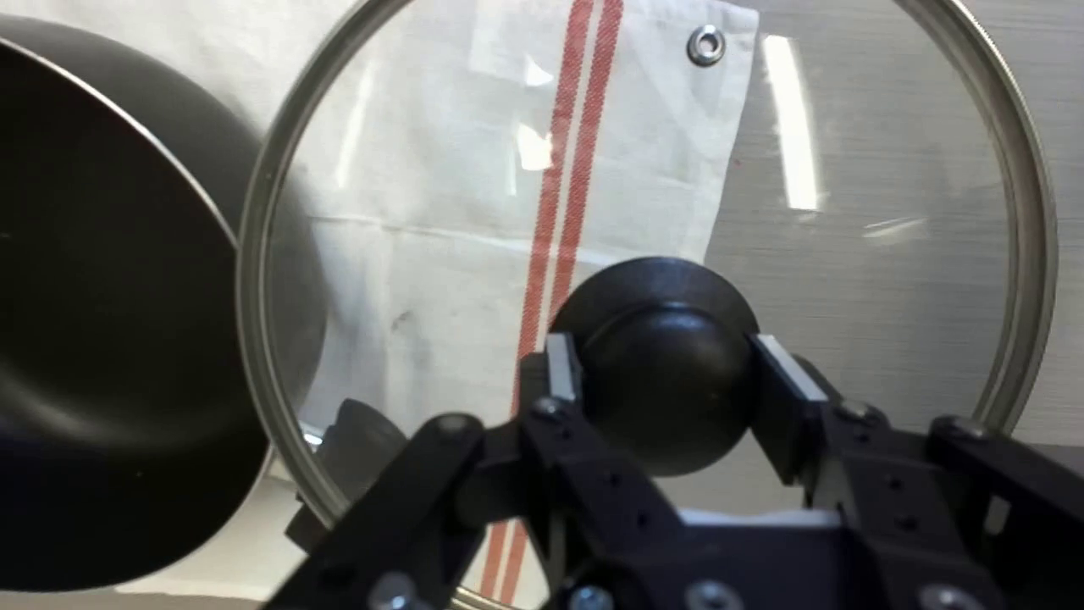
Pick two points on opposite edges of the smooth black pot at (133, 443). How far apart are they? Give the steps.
Actual size ≈ 22.9 cm
Opposite edges: (133, 51), (133, 578)
Size in pixels = 578 - 51 = 527 px
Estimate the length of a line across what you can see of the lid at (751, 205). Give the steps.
Actual size ≈ 24.7 cm
Opposite edges: (238, 276), (1042, 165)
Size in pixels = sqrt((1042 - 238)^2 + (276 - 165)^2) = 812 px
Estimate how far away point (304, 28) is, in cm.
29.7
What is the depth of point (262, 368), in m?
0.21
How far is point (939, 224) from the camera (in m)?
0.34
